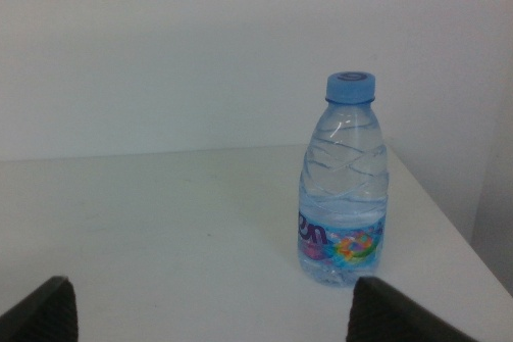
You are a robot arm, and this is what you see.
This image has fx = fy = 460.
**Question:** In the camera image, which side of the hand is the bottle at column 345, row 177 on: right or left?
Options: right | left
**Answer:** right

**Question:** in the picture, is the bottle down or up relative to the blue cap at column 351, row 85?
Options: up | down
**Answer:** down

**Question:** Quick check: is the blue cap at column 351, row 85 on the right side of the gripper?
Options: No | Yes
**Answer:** Yes

